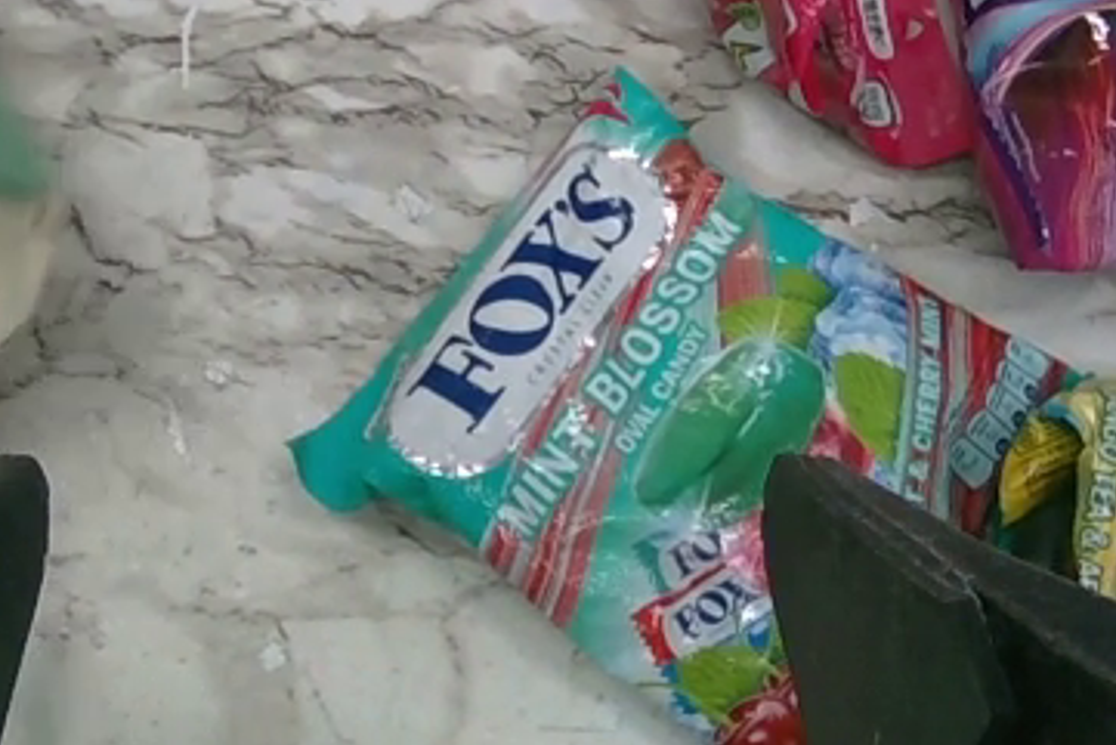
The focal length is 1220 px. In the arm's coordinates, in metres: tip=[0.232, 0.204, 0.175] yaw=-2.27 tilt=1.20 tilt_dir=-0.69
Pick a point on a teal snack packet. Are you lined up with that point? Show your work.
Teal snack packet: pixel (616, 360)
Going straight down, the gripper lands at: (445, 607)
Gap right in the image ≈ 0.042 m
Gap up in the image ≈ 0.053 m
Image right, in the arm's axes = (cos(yaw), sin(yaw)) = (cos(-2.27), sin(-2.27)) = (-0.644, -0.765)
Image up, in the arm's axes = (-sin(yaw), cos(yaw)) = (0.765, -0.644)
Move = gap right * image right + gap up * image up = 0.042 * (-0.644, -0.765) + 0.053 * (0.765, -0.644) = (0.013, -0.066) m
Target = tip + move = (0.232, 0.204) + (0.013, -0.066) = (0.245, 0.138) m
Length of the move = sqrt(0.013^2 + (-0.066)^2) = 0.067 m
Lined up (within 0.02 m)? 0.067 >= 0.02, so no
